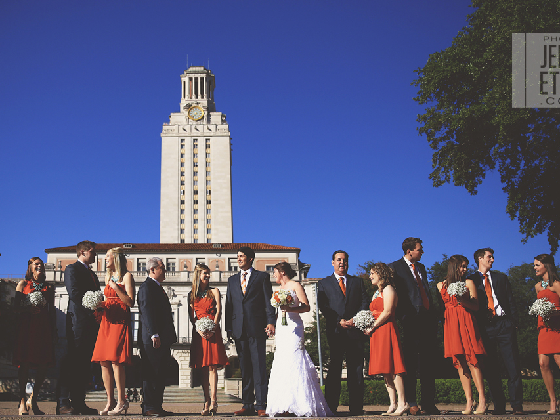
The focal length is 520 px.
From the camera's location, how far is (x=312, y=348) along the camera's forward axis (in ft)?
133

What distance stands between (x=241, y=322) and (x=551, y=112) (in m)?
14.4

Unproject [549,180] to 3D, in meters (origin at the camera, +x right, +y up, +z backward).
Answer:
(9.85, 1.09, -19.13)

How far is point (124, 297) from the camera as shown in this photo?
785 centimetres

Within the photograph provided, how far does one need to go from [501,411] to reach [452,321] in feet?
4.89

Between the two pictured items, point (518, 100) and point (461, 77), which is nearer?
point (518, 100)

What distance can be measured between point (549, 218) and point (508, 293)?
12887mm

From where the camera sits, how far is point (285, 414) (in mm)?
7363

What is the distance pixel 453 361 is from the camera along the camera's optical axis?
28.4ft

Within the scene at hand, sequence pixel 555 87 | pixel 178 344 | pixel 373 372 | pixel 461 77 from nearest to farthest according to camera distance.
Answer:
pixel 373 372 < pixel 555 87 < pixel 461 77 < pixel 178 344

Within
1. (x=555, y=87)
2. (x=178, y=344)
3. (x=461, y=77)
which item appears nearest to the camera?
(x=555, y=87)

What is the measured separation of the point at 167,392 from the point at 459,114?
34.0 metres

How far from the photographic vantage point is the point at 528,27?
16.9 meters

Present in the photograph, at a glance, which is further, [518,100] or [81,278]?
[518,100]

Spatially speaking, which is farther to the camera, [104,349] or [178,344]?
[178,344]

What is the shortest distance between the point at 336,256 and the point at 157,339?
319 cm

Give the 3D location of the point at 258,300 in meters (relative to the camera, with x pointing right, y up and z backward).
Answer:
(-0.35, -1.48, -8.44)

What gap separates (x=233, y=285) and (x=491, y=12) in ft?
53.9

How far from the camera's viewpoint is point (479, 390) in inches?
325

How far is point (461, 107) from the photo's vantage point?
2020 cm

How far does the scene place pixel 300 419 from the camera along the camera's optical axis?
703 centimetres

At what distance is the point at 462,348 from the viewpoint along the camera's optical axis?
8255 millimetres

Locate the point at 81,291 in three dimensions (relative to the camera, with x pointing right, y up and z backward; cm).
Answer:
(-312, -127, -800)
